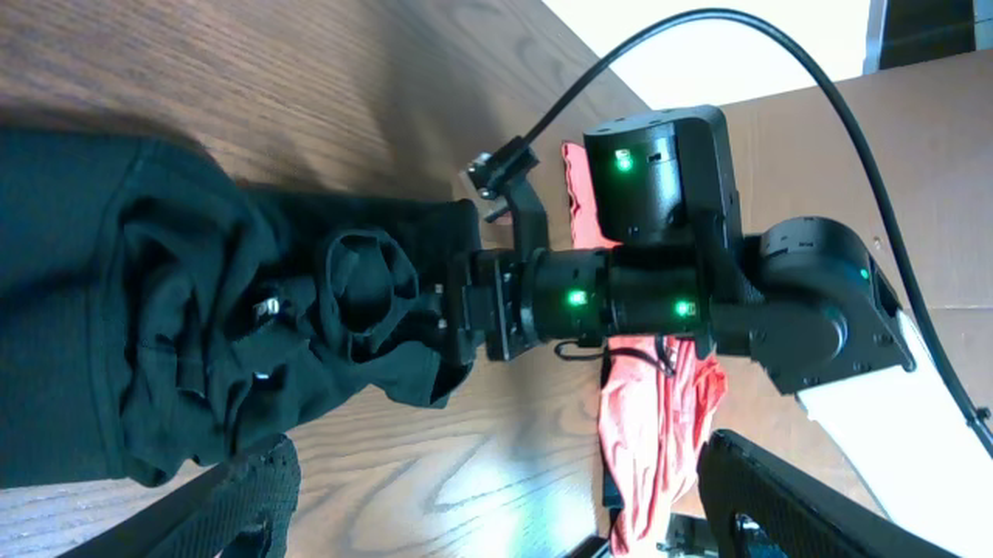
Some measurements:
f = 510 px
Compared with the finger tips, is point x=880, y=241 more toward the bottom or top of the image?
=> Top
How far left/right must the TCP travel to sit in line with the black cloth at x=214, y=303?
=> Left 15.2 cm
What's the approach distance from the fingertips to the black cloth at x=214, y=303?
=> 16.4 cm
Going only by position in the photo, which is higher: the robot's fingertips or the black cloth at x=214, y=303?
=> The black cloth at x=214, y=303
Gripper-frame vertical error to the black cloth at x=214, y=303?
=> Down 5.7 cm
